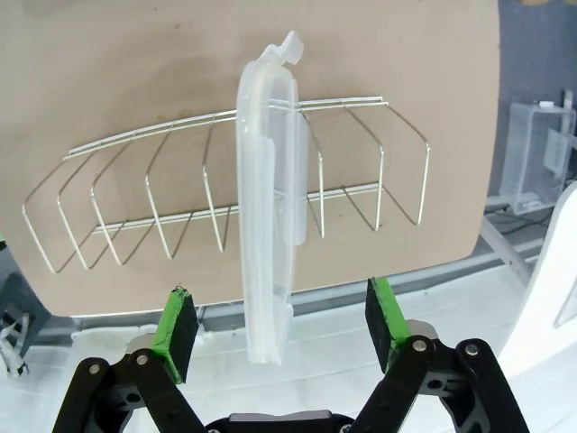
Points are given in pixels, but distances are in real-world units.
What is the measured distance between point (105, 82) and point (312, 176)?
0.217 metres

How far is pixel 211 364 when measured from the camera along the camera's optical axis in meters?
1.593

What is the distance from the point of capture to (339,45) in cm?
25.2

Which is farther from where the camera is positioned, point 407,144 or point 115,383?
point 407,144

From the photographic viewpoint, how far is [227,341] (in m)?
1.707

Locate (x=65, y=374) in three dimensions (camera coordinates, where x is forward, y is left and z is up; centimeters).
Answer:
(143.7, 133.0, -89.6)

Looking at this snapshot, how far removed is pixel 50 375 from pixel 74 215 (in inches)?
74.76

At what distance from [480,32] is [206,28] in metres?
0.259

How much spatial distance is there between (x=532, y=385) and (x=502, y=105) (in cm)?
141.6

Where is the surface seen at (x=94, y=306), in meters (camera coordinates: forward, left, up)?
(0.372, 0.264, -0.113)

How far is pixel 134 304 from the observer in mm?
373

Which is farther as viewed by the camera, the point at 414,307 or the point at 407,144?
the point at 414,307

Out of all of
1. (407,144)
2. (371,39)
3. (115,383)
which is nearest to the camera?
(115,383)

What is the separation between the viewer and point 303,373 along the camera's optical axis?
151.6cm

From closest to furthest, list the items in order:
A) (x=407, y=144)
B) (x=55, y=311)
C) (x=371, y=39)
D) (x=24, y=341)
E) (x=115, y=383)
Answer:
(x=115, y=383) → (x=371, y=39) → (x=407, y=144) → (x=55, y=311) → (x=24, y=341)

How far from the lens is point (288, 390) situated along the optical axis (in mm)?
1448

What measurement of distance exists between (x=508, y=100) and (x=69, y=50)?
181.0 cm

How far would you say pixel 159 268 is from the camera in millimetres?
347

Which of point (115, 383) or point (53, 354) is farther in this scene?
point (53, 354)

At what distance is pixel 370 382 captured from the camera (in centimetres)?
142.2

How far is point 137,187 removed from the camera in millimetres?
299

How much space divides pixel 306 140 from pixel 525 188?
1839 millimetres

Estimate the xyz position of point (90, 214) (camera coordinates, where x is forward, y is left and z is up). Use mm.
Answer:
(306, 217, 8)
